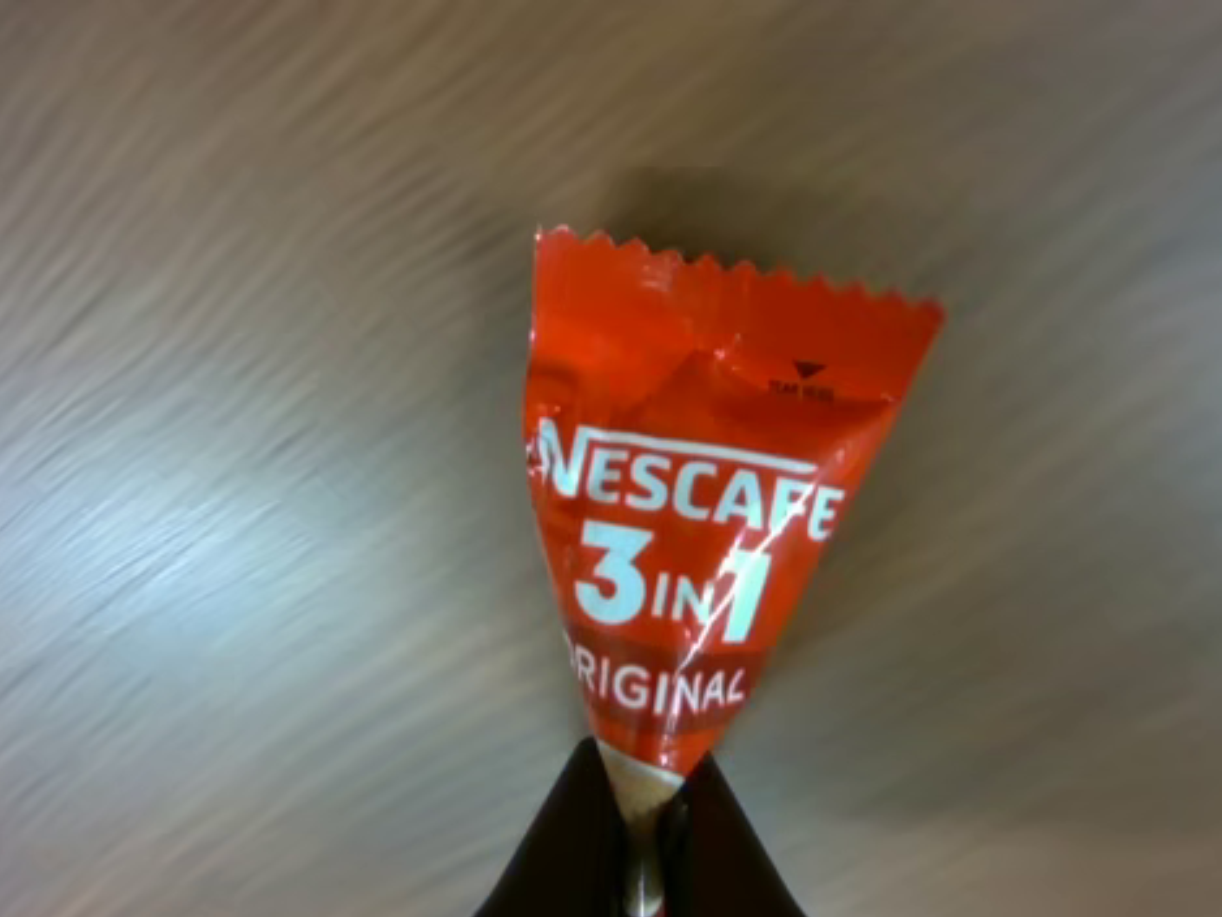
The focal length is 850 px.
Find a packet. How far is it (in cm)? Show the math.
Position in the image: (717, 373)
Opposite edges: (628, 826), (743, 267)
Size in the image = √((743 − 628)² + (826 − 267)²) = 571 px
True size ≈ 5.1 cm
Distance = focal length × true size ÷ size in the image = 850 × 5.1 ÷ 571 = 7.6 cm
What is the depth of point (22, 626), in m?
0.10
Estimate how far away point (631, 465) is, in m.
0.07
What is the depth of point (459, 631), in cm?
9.7
